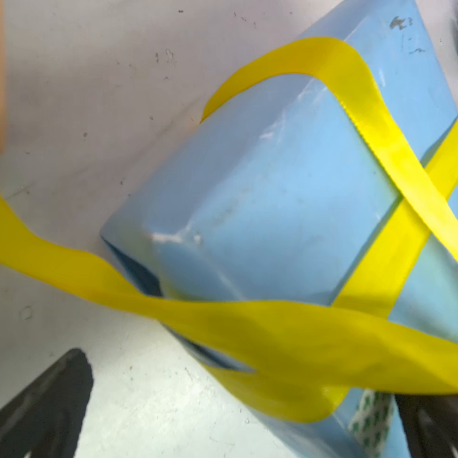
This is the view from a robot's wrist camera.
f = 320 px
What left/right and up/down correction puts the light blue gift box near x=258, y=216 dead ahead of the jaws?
Right: 0.3 centimetres and up: 5.0 centimetres
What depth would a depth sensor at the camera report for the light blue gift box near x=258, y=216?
7.2 centimetres
